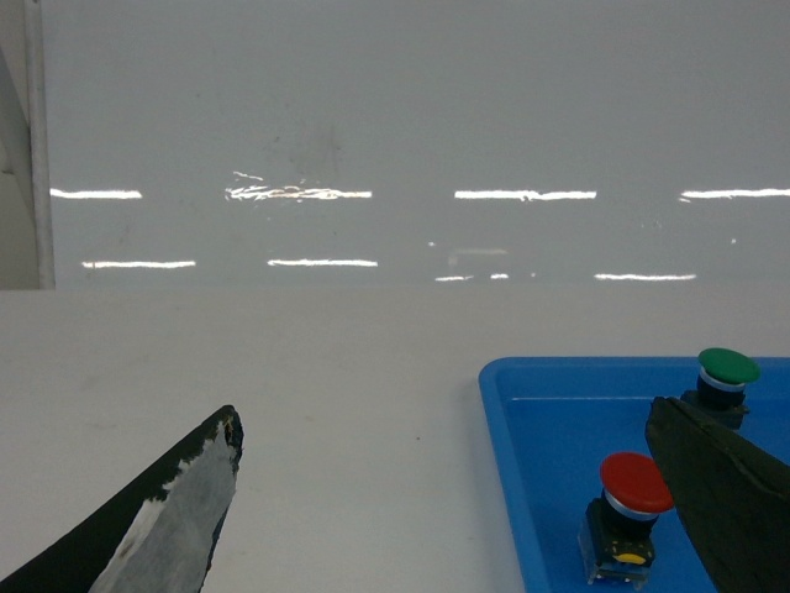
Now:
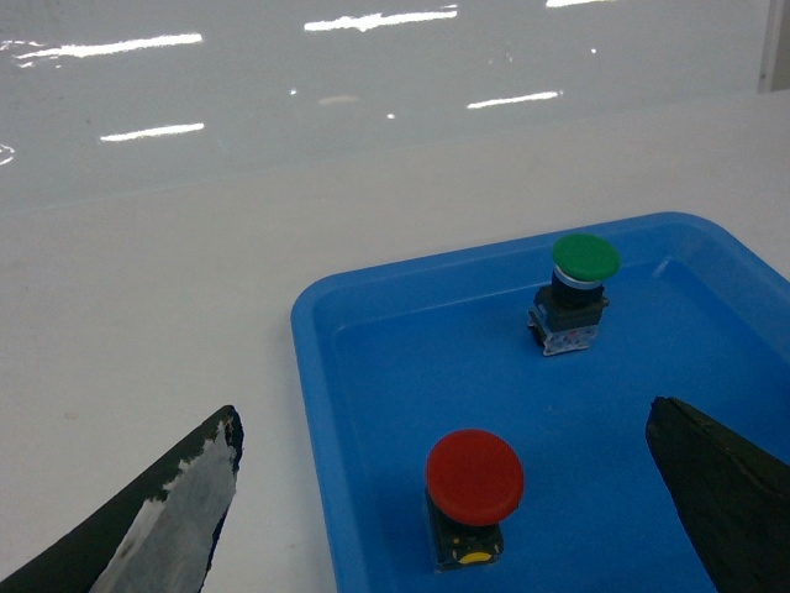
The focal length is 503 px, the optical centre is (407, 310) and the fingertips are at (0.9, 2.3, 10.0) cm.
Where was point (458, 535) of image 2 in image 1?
[616, 538]
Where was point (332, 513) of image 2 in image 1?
[517, 523]
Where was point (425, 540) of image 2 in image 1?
[580, 560]
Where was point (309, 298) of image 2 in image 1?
[492, 369]
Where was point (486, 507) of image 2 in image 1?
[649, 500]
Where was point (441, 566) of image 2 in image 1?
[597, 573]
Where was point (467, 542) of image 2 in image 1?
[624, 545]
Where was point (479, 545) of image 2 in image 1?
[634, 549]
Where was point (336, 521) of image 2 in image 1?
[520, 530]
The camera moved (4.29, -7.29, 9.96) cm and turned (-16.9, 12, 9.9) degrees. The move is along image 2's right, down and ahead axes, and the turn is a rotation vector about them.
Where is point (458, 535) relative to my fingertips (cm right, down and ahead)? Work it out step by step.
Same point in image 1: (616, 538)
Lens distortion: small
Corrected for the turn = (616, 538) rotated by (16.9, -12, -9.9) degrees = (509, 343)
Parallax in y = 343 − 535 = -192 px
Pixels from centre = 343 − 310 = 33 px
Depth = (focal length × move down − pixels from centre × move ahead) ÷ parallax = (503 × (-7.29) − 33 × 9.96) ÷ (-192) = (-3666.87 − 328.68) ÷ (-192) = -3995.55 ÷ (-192) = 20.8 cm
Right of the camera = (x − centre x) × depth ÷ focal length = (458 − 407) × 20.8 ÷ 503 = 2.1 cm
Down from the camera = (y − centre y) × depth ÷ focal length = (535 − 310) × 20.8 ÷ 503 = 9.3 cm
Offset = (right, down, depth) − fingertips = (2.1, 9.3, 20.8) − (0.9, 2.3, 10.0) = (1.2, 7.0, 10.8) cm
Would the fingertips close on that exact spot? no
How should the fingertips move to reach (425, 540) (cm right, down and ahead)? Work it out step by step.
Same point in image 1: (580, 560)
Lens distortion: small
Corrected for the turn = (580, 560) rotated by (16.9, -12, -9.9) degrees = (482, 367)
Parallax in y = 367 − 540 = -173 px
Pixels from centre = 367 − 310 = 57 px
Depth = (focal length × move down − pixels from centre × move ahead) ÷ parallax = (503 × (-7.29) − 57 × 9.96) ÷ (-173) = (-3666.87 − 567.72) ÷ (-173) = -4234.59 ÷ (-173) = 24.5 cm
Right of the camera = (x − centre x) × depth ÷ focal length = (425 − 407) × 24.5 ÷ 503 = 0.9 cm
Down from the camera = (y − centre y) × depth ÷ focal length = (540 − 310) × 24.5 ÷ 503 = 11.2 cm
Offset = (right, down, depth) − fingertips = (0.9, 11.2, 24.5) − (0.9, 2.3, 10.0) = (0.0, 8.9, 14.5) cm
Would the fingertips close on that exact spot? no
